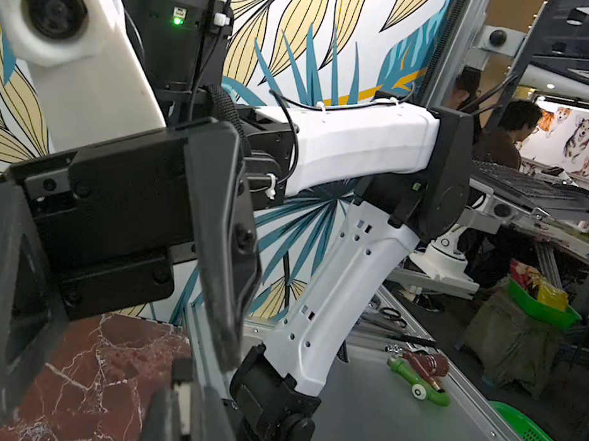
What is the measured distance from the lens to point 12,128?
57.0 centimetres

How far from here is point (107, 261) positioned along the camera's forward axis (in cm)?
18.0

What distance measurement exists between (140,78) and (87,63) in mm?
24

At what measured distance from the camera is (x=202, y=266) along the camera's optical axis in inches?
4.93

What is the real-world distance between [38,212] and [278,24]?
58.1 centimetres

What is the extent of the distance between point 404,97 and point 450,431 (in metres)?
0.518

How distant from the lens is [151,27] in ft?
0.684

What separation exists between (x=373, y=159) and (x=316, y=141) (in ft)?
0.258

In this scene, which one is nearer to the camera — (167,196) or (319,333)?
(167,196)

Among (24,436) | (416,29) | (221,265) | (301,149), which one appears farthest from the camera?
(416,29)

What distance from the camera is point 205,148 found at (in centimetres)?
15.8

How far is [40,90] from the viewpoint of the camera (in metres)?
0.154

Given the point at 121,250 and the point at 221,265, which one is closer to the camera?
the point at 221,265

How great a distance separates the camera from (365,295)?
489 mm

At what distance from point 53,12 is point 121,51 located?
3.1cm

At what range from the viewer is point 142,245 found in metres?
0.182

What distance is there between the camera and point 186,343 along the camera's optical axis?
70.6 cm

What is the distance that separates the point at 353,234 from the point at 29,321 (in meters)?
0.377

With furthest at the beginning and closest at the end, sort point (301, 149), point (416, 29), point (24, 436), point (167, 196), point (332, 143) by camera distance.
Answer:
1. point (416, 29)
2. point (24, 436)
3. point (332, 143)
4. point (301, 149)
5. point (167, 196)

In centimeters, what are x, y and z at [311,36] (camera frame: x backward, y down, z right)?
(-68.7, -28.1, 2.4)

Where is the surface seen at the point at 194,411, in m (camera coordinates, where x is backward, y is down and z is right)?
(-0.086, 0.035, -0.020)

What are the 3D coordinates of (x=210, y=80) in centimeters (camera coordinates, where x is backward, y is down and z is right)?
(-25.3, -8.2, -5.3)
